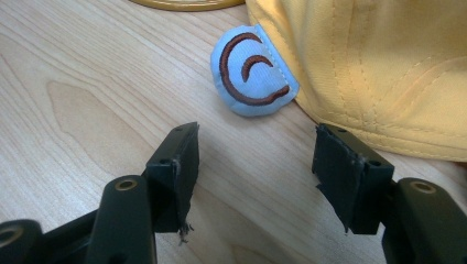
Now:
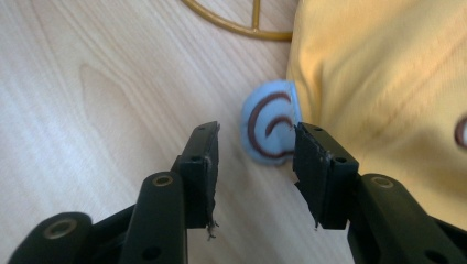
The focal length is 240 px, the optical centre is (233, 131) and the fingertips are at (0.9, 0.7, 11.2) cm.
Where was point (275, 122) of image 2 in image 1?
[250, 64]
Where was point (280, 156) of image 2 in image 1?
[270, 102]
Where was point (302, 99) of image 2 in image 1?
[273, 36]
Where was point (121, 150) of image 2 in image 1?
[100, 148]
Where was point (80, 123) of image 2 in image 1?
[54, 135]
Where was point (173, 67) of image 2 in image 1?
[138, 58]
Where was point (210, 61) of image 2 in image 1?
[174, 42]
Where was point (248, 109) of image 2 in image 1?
[216, 59]
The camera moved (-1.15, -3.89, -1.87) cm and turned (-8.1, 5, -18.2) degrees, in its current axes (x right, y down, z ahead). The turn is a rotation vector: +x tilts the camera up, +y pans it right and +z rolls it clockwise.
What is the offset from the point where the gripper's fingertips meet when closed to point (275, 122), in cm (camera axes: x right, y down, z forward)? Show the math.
In image 1: (250, 64)
Lens distortion: small
Without the rotation = (250, 64) rotated by (8.1, -5, 18.2) degrees = (256, 33)
Parallax in y = 33 - 122 = -89 px
Pixels from centre = 33 - 131 = -98 px
Depth = (focal length × move down - pixels from centre × move ahead) / parallax = (240 × (-3.89) - (-98) × (-1.87)) / (-89) = (-933.6 - 183.26) / (-89) = -1116.86 / (-89) = 12.5 cm
Right of the camera = (x - centre x) × depth / focal length = (275 - 233) × 12.5 / 240 = 2.2 cm
Down from the camera = (y - centre y) × depth / focal length = (122 - 131) × 12.5 / 240 = -0.5 cm
From the fingertips = (right, down, depth) - fingertips = (2.2, -0.5, 12.5) - (0.9, 0.7, 11.2) = (1.3, -1.2, 1.3) cm
Between the fingers? no
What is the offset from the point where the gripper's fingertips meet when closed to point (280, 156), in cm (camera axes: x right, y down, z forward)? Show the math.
In image 1: (270, 102)
Lens distortion: small
Without the rotation = (270, 102) rotated by (8.1, -5, 18.2) degrees = (262, 78)
Parallax in y = 78 - 156 = -78 px
Pixels from centre = 78 - 131 = -53 px
Depth = (focal length × move down - pixels from centre × move ahead) / parallax = (240 × (-3.89) - (-53) × (-1.87)) / (-78) = (-933.6 - 99.11) / (-78) = -1032.71 / (-78) = 13.2 cm
Right of the camera = (x - centre x) × depth / focal length = (280 - 233) × 13.2 / 240 = 2.6 cm
Down from the camera = (y - centre y) × depth / focal length = (156 - 131) × 13.2 / 240 = 1.4 cm
From the fingertips = (right, down, depth) - fingertips = (2.6, 1.4, 13.2) - (0.9, 0.7, 11.2) = (1.7, 0.7, 2.0) cm
Between the fingers? no
